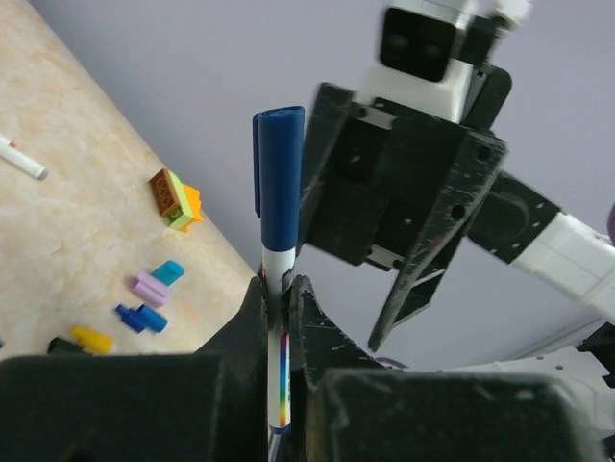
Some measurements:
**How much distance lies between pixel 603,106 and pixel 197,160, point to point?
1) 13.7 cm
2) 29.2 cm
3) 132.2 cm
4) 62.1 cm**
4

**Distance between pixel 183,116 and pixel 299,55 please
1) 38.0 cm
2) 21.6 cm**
2

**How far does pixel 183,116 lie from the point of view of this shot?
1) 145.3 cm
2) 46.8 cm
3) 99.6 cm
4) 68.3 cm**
4

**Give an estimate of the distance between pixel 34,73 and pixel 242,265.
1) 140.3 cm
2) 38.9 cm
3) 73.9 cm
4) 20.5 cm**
2

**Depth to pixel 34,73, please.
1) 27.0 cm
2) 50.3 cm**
2

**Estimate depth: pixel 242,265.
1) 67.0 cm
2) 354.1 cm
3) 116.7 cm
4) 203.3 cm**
1

